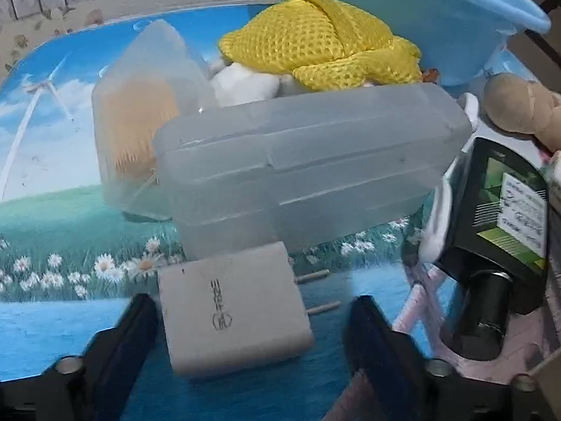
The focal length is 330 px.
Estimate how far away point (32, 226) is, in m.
0.14
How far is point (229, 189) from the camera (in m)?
0.09
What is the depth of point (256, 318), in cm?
9.6
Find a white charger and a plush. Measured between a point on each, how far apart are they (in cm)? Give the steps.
White charger: at (233, 312), depth ≈ 9.7 cm
Plush: at (515, 104), depth ≈ 16.4 cm
Offset across the image ≈ 21.6 cm
Depth offset = 16.4 − 9.7 = 6.7 cm
Total distance = √(offset across the image² + depth offset²) = √(21.6² + 6.7²) = 22.6 cm
